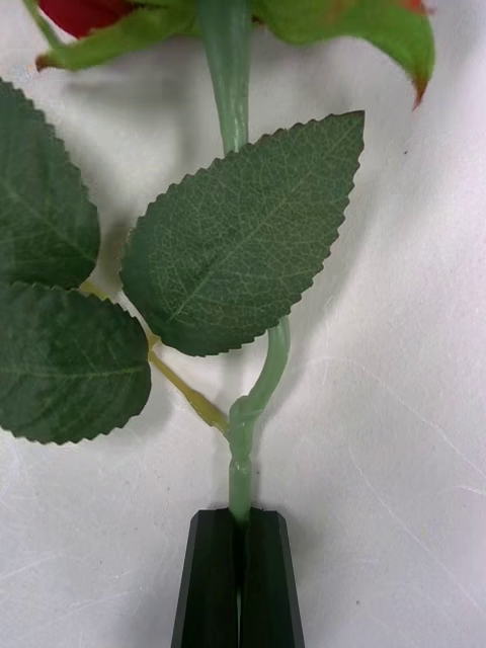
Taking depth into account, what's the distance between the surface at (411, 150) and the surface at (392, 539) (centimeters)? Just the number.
9.8

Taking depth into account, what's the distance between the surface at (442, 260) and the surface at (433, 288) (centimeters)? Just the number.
0.7

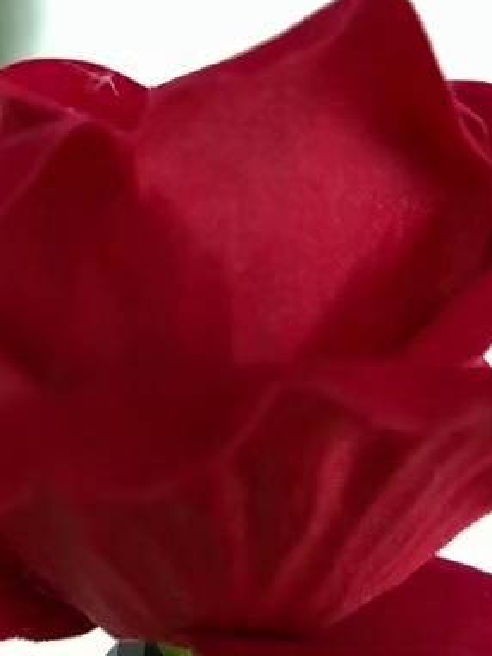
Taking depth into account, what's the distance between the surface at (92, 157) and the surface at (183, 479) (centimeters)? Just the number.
3.5

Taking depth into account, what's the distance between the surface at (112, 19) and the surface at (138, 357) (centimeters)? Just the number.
23.6

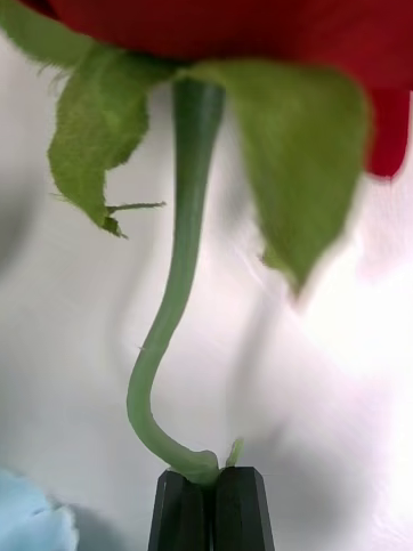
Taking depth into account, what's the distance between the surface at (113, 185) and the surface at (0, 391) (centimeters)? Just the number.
6.9

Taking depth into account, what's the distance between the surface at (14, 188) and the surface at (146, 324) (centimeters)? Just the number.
4.6

